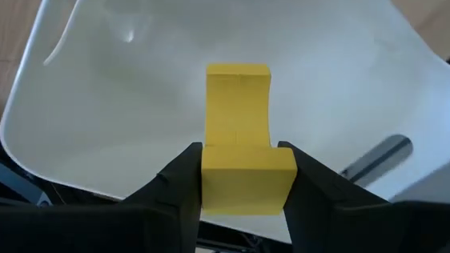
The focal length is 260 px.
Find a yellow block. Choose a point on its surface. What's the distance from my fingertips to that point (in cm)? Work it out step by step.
Where the fingertips would meet: pixel (241, 156), depth ≈ 11.0 cm
Yellow block: pixel (248, 169), depth ≈ 8.2 cm
Forward = object depth − fingertip depth = 8.2 − 11.0 = -2.8 cm
Right of the fingertips ≈ 0.0 cm
Down from the fingertips ≈ -0.1 cm
Straight-line distance = √(forward² + right² + down²) = √((-2.8)² + 0.0² + (-0.1)²) = 2.8 cm
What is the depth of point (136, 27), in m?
0.156
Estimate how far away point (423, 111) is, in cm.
15.0
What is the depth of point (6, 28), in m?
0.148
